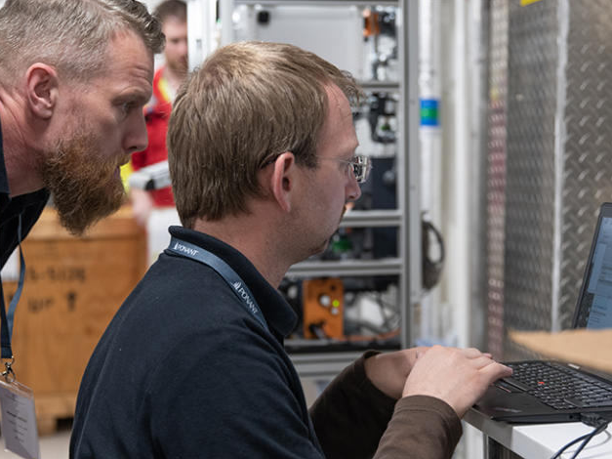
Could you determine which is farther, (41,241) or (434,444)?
(41,241)

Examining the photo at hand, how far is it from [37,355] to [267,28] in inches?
82.1

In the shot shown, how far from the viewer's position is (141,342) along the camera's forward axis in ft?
3.39

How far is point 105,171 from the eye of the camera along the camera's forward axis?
163 centimetres

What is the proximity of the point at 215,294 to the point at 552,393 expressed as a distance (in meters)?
0.66

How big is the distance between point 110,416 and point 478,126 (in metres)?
2.27

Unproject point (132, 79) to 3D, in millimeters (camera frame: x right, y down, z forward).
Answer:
(-318, -274, 1549)

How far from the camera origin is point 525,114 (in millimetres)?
2668

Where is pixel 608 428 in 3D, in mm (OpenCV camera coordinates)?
(462, 304, 1314)

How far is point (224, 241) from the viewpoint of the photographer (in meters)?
1.20

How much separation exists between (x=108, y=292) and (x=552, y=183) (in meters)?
2.33

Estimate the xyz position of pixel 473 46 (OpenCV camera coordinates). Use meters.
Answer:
(0.61, -0.67, 3.14)

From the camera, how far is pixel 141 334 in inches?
40.9

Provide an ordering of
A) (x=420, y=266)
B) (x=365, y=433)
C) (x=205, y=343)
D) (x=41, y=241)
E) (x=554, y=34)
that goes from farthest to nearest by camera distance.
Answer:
(x=41, y=241)
(x=420, y=266)
(x=554, y=34)
(x=365, y=433)
(x=205, y=343)

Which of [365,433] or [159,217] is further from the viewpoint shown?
[159,217]

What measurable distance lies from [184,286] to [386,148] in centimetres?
201

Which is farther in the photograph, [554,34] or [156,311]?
[554,34]

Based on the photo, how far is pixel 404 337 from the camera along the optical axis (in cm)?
297

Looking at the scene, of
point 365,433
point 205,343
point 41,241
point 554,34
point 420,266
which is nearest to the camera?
point 205,343

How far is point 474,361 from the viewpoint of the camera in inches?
49.9

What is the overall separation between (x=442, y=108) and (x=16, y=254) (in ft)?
6.90

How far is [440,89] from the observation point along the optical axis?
156 inches

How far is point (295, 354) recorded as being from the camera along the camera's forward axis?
2.95m
